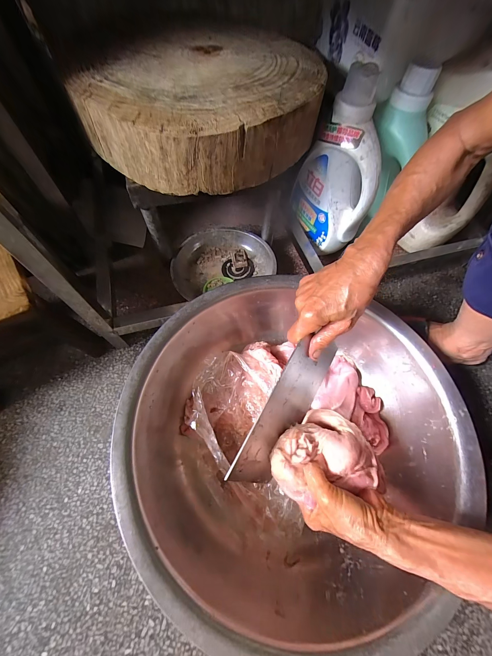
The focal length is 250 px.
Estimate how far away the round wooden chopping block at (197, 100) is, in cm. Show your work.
Opposite edges: (64, 84), (326, 84)
Physical span ~ 40.4 cm
Apparent span = 326 - 64 = 262 px
Distance from the camera = focal length * physical span / apparent span = 250 * 40.4 / 262 = 38.5 cm
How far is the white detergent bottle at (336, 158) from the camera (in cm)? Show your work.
Opposite edges: (378, 67), (302, 227)
Physical span ~ 32.0 cm
Apparent span = sqrt((378 - 302)**2 + (227 - 67)**2) = 177 px
Distance from the camera = focal length * physical span / apparent span = 250 * 32.0 / 177 = 45.2 cm
